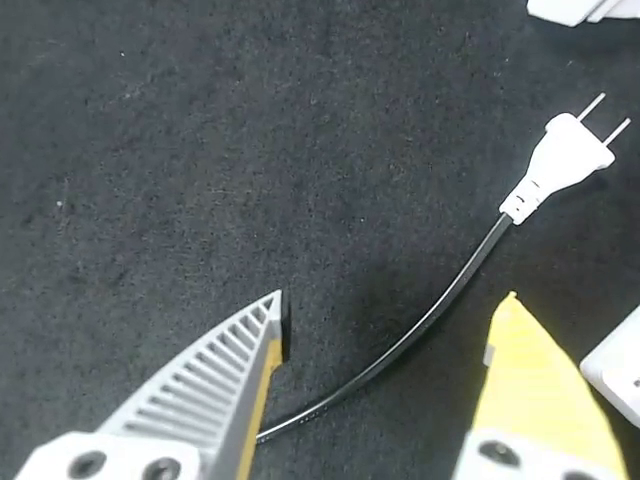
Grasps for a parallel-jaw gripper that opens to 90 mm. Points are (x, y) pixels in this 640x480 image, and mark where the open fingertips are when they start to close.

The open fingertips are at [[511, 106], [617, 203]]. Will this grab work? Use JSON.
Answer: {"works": true}

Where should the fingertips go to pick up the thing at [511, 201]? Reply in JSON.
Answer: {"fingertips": [[509, 100], [606, 217]]}

